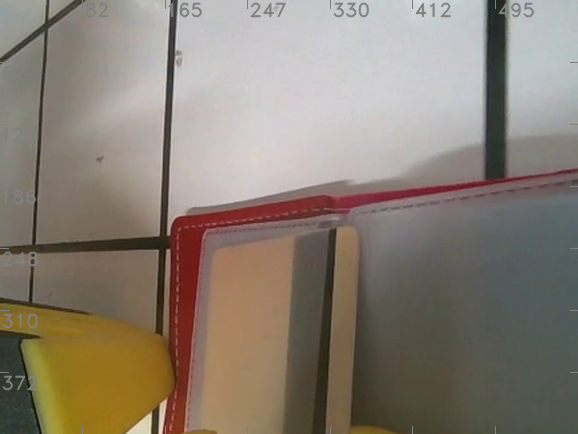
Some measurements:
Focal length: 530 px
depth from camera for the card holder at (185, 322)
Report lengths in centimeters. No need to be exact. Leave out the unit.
14
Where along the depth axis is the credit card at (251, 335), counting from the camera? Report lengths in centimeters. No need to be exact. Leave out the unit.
12
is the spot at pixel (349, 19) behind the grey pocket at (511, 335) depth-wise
Yes
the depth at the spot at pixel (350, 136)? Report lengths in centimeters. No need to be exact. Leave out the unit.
12
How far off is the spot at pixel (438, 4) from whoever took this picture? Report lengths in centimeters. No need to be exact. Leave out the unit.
11
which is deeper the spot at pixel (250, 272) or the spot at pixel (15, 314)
spot at pixel (15, 314)
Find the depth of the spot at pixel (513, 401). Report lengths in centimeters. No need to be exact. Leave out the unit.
8
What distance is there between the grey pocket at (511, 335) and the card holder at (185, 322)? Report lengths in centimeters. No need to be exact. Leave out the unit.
9
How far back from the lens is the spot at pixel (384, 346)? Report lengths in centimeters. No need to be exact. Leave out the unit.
10
